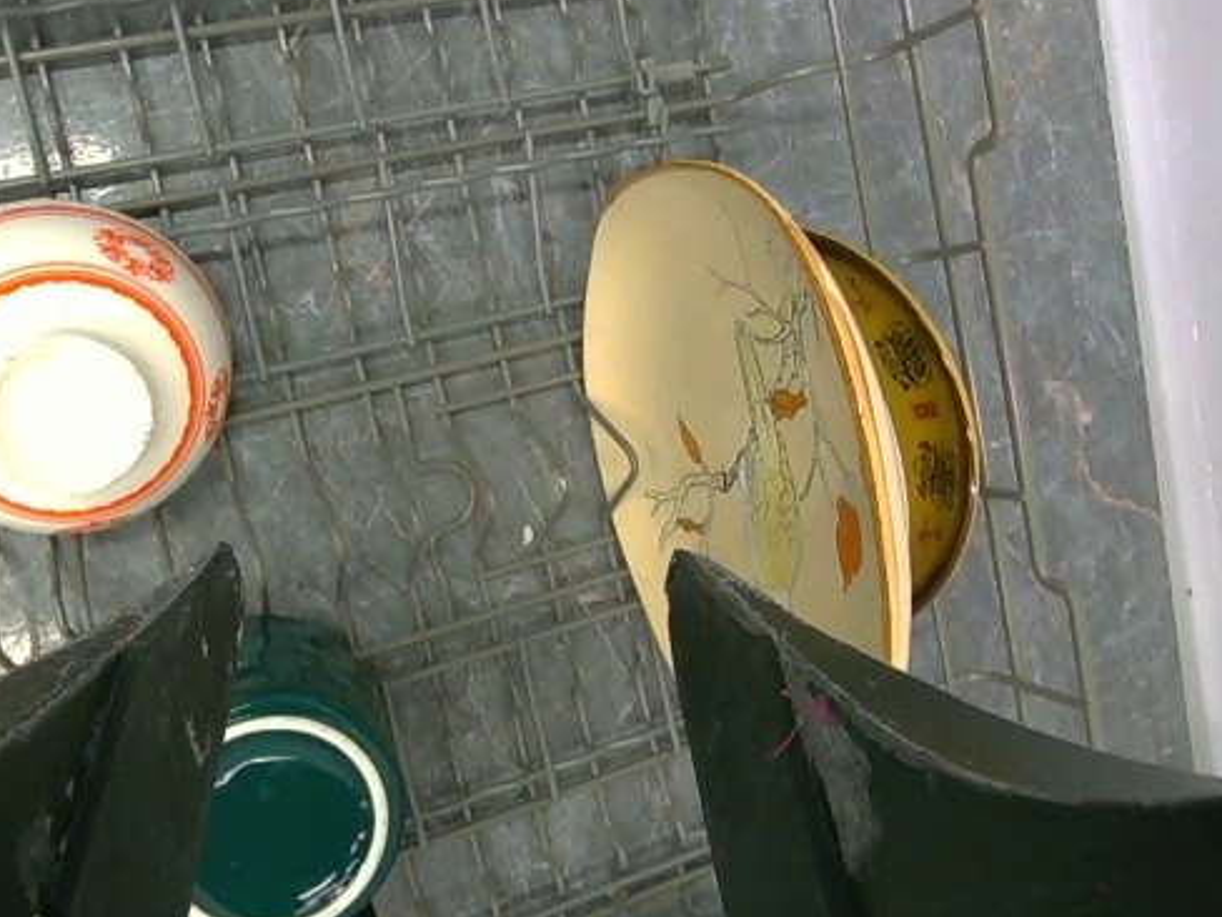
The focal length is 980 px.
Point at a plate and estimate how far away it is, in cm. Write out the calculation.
Position in the image: (925, 392)
Edges: (872, 258), (959, 559)
Size in pixels = sqrt((959 - 872)**2 + (559 - 258)**2) = 313 px
Physical size ~ 9.8 cm
Distance = focal length * physical size / size in pixels = 980 * 9.8 / 313 = 30.7 cm
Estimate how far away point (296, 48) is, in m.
0.374
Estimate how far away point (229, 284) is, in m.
0.370
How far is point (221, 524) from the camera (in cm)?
37.3
